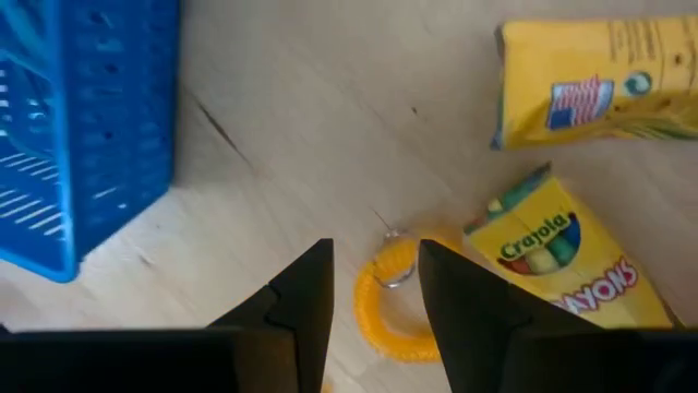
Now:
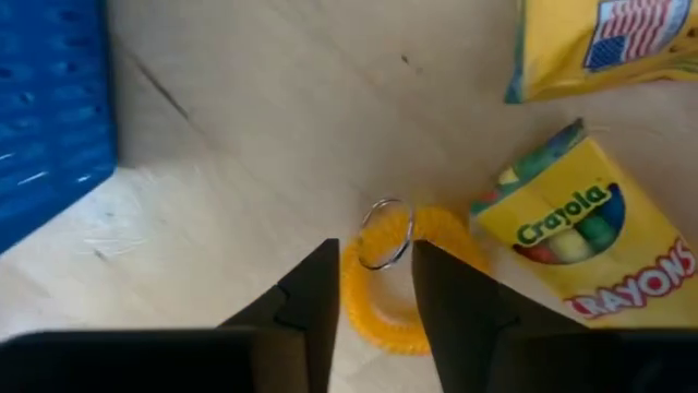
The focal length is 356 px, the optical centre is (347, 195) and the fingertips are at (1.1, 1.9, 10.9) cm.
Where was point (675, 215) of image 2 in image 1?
[621, 238]
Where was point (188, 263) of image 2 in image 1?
[224, 272]
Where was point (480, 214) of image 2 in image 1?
[472, 234]
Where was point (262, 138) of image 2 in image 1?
[297, 168]
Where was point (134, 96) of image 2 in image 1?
[192, 129]
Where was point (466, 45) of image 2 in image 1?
[461, 100]
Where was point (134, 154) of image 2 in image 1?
[187, 177]
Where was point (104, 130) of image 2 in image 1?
[165, 157]
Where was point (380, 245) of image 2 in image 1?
[392, 266]
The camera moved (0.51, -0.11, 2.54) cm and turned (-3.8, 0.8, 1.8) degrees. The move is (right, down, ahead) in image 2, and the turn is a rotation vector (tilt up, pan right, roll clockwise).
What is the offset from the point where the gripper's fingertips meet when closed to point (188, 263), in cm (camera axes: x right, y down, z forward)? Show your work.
In image 1: (224, 272)
Lens distortion: small
Corrected for the turn = (224, 272) rotated by (3.8, -0.8, -1.8) degrees = (222, 252)
Shift in x = 222 - 188 = 34 px
Pixels from centre = 222 - 347 = -125 px
Depth = (focal length * move right - pixels from centre * move ahead) / shift = (356 * 0.51 - (-125) * 2.54) / 34 = (181.56 - (-317.5)) / 34 = 499.06 / 34 = 14.7 cm
Right of the camera = (x - centre x) * depth / focal length = (188 - 347) * 14.7 / 356 = -6.6 cm
Down from the camera = (y - centre y) * depth / focal length = (263 - 195) * 14.7 / 356 = 2.8 cm
From the fingertips = (right, down, depth) - fingertips = (-6.6, 2.8, 14.7) - (1.1, 1.9, 10.9) = (-7.7, 0.9, 3.8) cm
Would closing now pinch that exact spot? no
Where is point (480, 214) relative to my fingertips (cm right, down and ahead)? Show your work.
In image 1: (472, 234)
Lens distortion: small
Corrected for the turn = (472, 234) rotated by (3.8, -0.8, -1.8) degrees = (467, 206)
Shift in x = 467 - 480 = -13 px
Pixels from centre = 467 - 347 = 120 px
Depth = (focal length * move right - pixels from centre * move ahead) / shift = (356 * 0.51 - 120 * 2.54) / (-13) = (181.56 - 304.8) / (-13) = -123.24 / (-13) = 9.5 cm
Right of the camera = (x - centre x) * depth / focal length = (480 - 347) * 9.5 / 356 = 3.5 cm
Down from the camera = (y - centre y) * depth / focal length = (214 - 195) * 9.5 / 356 = 0.5 cm
From the fingertips = (right, down, depth) - fingertips = (3.5, 0.5, 9.5) - (1.1, 1.9, 10.9) = (2.4, -1.4, -1.4) cm
Would closing now pinch that exact spot? maybe
